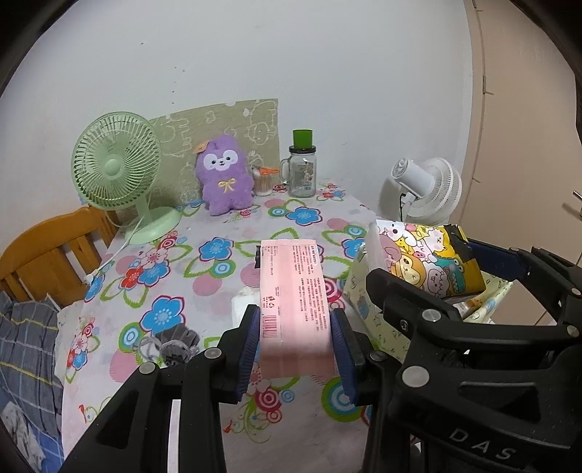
Tell me the distance from the viewpoint to the small jar @ x=264, y=180. Give it in inches. Leave out the unit. Answer: 23.7
what depth is the grey drawstring pouch @ x=175, y=346 at
Give it in inches. Leave out the unit. Answer: 8.8
What distance is the white fan @ x=426, y=189 from the camera at (inches)? Leave out the unit. Answer: 27.4
Which has the larger distance to the camera, the green desk fan @ x=116, y=175 or the flowered table @ x=153, y=255? Answer: flowered table
If I drew a straight line from the small jar @ x=264, y=180 to the grey drawstring pouch @ x=175, y=346, how long would it be (inches)? Leave out the unit. Answer: 19.5
Which of the spot at pixel x=444, y=96 and the purple plush @ x=224, y=175 is at the greater distance from the camera? Answer: spot at pixel x=444, y=96
How far does the pink tissue pack @ x=293, y=298 lie from the point of view of this shot (inches)? Leave out the unit. Answer: 4.9
